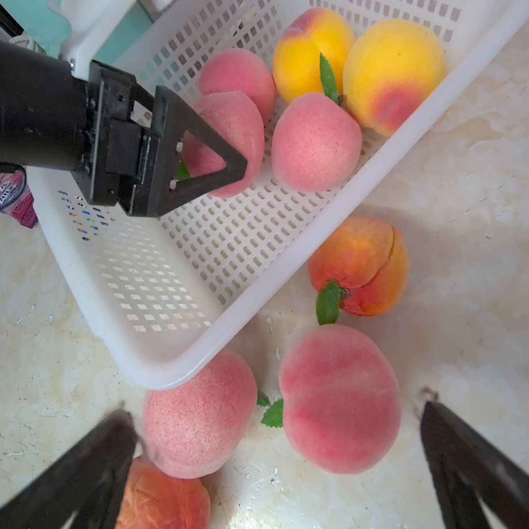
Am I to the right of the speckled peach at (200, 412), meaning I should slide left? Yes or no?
yes
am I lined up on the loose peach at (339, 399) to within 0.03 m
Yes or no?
no
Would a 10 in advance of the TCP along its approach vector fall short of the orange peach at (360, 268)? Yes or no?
no
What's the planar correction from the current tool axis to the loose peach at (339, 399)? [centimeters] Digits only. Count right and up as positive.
[3.5, -5.7]
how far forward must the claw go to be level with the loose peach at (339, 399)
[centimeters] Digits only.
5.6
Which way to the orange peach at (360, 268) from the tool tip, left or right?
right
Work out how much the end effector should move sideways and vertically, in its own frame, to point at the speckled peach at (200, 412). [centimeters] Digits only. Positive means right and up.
[-4.9, -7.6]
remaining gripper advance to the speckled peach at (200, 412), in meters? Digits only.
0.062
